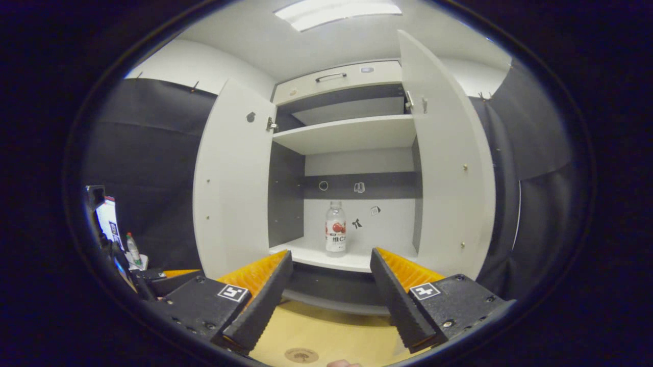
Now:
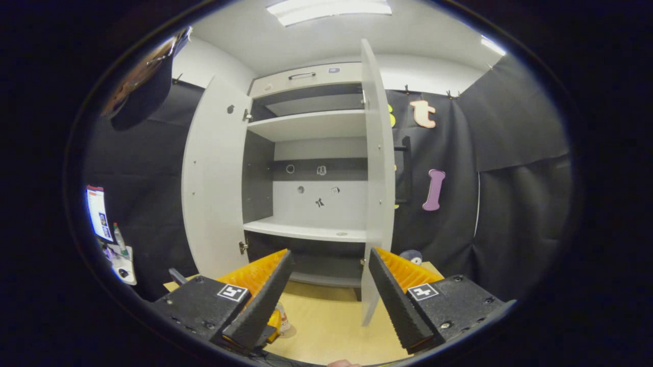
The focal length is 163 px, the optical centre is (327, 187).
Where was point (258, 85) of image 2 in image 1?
[281, 90]
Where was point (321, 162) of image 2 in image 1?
[358, 178]
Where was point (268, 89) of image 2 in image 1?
[293, 94]
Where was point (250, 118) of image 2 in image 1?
[275, 128]
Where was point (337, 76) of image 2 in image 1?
[372, 76]
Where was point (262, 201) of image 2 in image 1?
[291, 222]
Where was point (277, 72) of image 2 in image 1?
[301, 75]
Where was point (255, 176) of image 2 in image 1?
[284, 193]
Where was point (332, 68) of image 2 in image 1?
[364, 67]
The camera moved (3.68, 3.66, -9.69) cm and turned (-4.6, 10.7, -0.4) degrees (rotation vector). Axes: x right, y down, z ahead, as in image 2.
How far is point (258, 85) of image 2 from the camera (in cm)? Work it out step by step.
In image 1: (281, 90)
Lens distortion: too large to triangulate
Depth ≈ 56.1 cm
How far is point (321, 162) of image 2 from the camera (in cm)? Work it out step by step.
In image 1: (358, 178)
Lens distortion: small
Corrected for the turn = (358, 178) rotated by (4.6, -10.7, 0.4) degrees = (327, 165)
Shift in x = 327 − 321 = 6 px, too small to triangulate
Depth ≈ 80.0 cm
